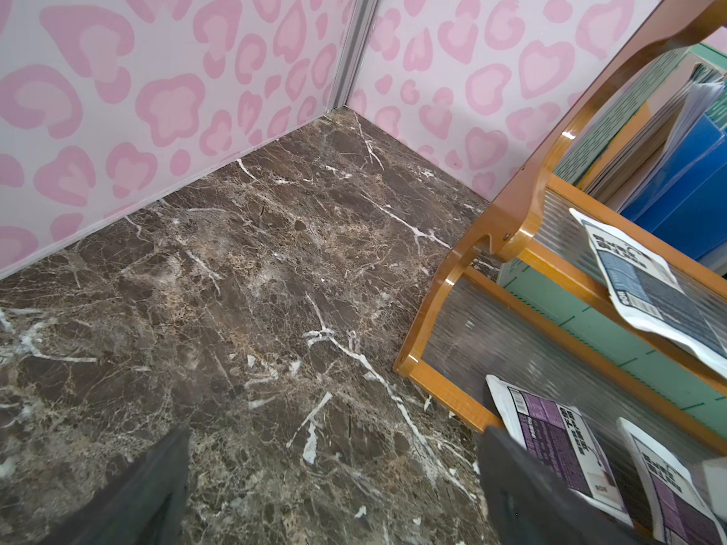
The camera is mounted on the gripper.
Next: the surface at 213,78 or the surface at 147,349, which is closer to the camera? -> surface at 147,349
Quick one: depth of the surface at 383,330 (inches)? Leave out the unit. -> 13.3
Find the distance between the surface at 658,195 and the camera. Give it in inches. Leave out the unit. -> 14.5
